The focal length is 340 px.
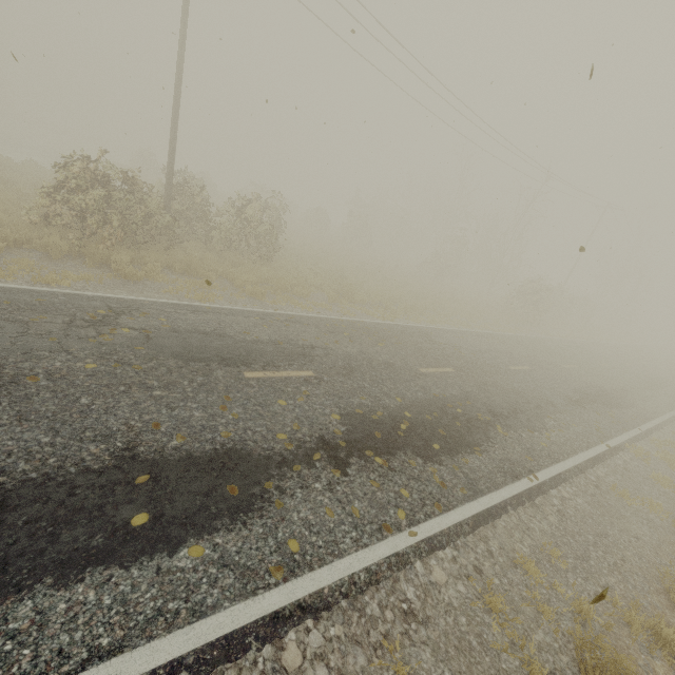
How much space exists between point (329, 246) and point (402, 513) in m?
25.9

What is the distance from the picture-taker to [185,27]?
12.1 metres

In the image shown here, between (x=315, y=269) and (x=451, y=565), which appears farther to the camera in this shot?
(x=315, y=269)

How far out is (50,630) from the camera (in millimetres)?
2498

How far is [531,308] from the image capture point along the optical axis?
23.8 m

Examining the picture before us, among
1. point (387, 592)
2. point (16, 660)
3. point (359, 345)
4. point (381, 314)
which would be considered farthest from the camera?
point (381, 314)

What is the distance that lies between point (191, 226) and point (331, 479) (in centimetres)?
1477

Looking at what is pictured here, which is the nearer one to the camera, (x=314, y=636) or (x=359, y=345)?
(x=314, y=636)

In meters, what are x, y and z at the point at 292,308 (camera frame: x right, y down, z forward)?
(-1.53, -0.99, 11.48)

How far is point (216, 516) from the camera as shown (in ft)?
12.1

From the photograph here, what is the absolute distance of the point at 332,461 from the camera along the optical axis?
500cm

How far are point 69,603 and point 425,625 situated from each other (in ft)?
10.8

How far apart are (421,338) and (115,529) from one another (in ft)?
34.8

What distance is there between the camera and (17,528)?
2.97 m

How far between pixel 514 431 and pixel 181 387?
7.14m

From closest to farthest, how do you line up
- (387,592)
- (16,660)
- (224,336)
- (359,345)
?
1. (16,660)
2. (387,592)
3. (224,336)
4. (359,345)

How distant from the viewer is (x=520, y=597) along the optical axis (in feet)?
13.8

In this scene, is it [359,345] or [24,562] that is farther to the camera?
[359,345]

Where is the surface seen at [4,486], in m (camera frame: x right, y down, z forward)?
(-3.18, 1.43, 3.23)

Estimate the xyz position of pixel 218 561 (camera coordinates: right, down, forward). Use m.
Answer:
(-1.16, 2.19, 3.29)

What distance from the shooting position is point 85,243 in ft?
32.2

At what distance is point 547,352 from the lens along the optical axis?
55.4 feet

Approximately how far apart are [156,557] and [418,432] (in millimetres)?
4609
